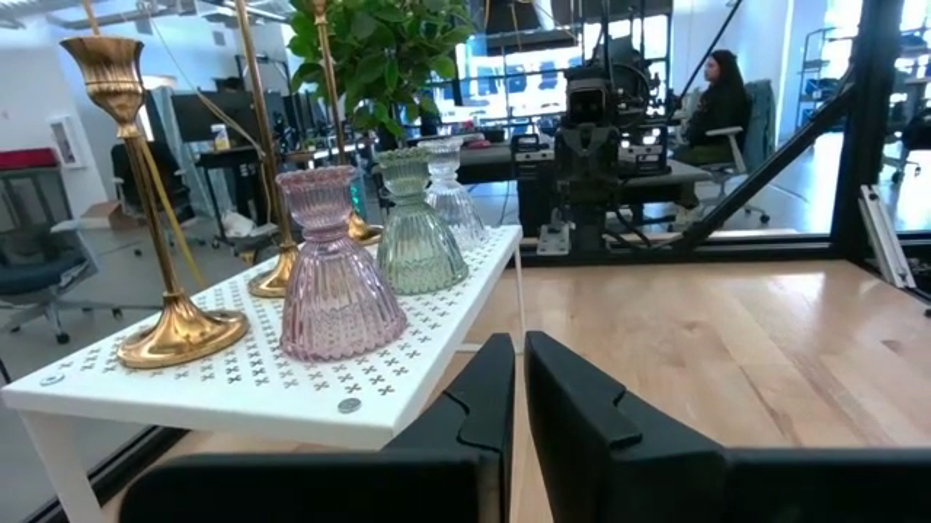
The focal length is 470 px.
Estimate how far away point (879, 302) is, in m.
0.532
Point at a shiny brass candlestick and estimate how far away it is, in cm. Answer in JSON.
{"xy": [192, 333], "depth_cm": 25.3}
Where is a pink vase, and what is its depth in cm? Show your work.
Location: (344, 314)
Endpoints: (339, 167), (344, 356)
Span in the image = √((344 - 339)² + (356 - 167)²) = 189 px
Physical span ≈ 9.3 cm
Distance = focal length · physical span / span in the image = 470 · 9.3 / 189 = 23.1 cm
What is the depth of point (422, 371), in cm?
21.5
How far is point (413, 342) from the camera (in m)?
0.245
